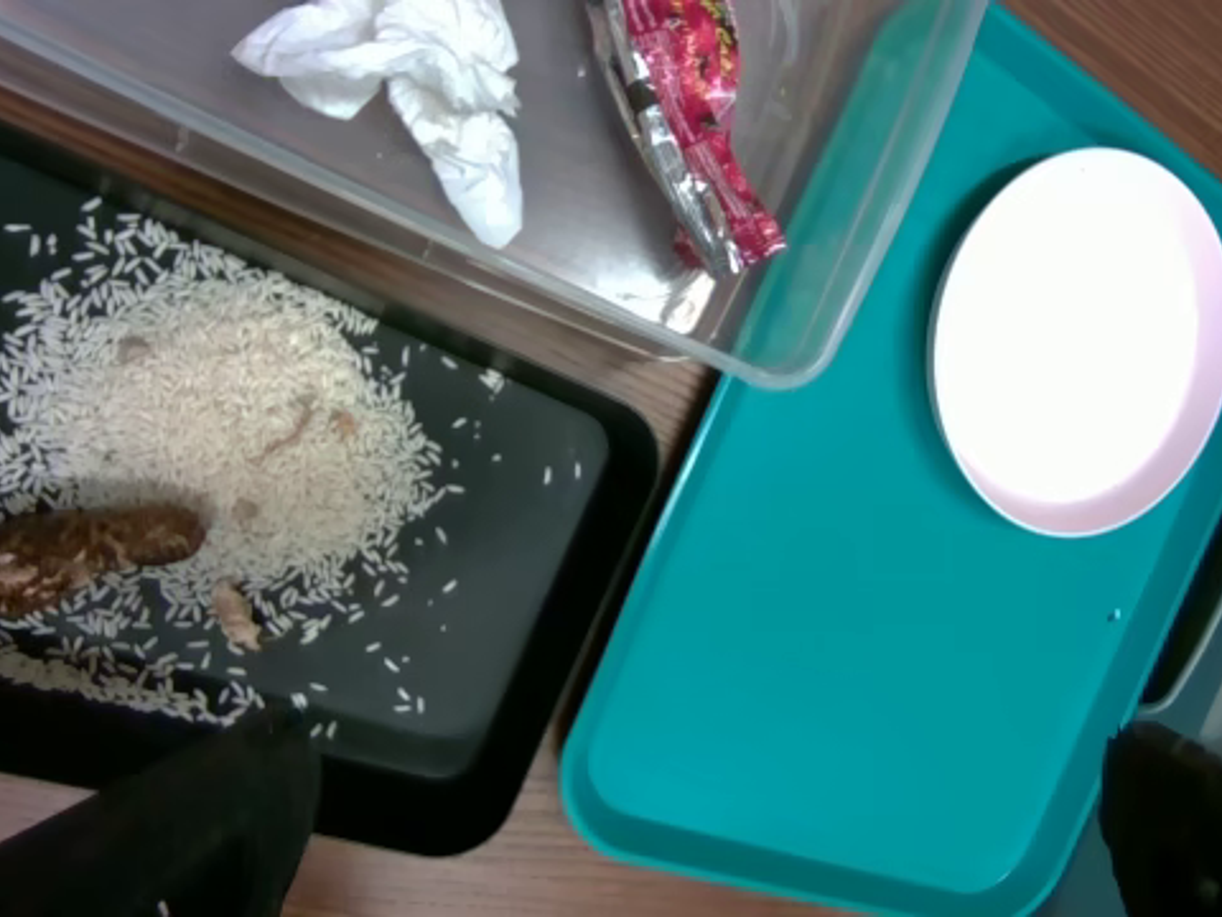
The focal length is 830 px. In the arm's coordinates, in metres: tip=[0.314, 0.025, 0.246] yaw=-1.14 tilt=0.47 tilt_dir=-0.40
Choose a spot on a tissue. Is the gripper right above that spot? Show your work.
Tissue: at (339, 47)
Spot straight below the gripper: (488, 458)
Error right in the image ≈ -0.045 m
Error up in the image ≈ 0.136 m
Image right, in the arm's axes = (cos(yaw), sin(yaw)) = (cos(-1.14), sin(-1.14)) = (0.418, -0.909)
Image up, in the arm's axes = (-sin(yaw), cos(yaw)) = (0.909, 0.418)
Move = error right * image right + error up * image up = -0.045 * (0.418, -0.909) + 0.136 * (0.909, 0.418) = (0.105, 0.098) m
Target = tip + move = (0.314, 0.025) + (0.105, 0.098) = (0.419, 0.123) m
Distance to move = sqrt(0.105^2 + 0.098^2) = 0.144 m
Lined up (within 0.02 m)? 0.144 >= 0.02, so no
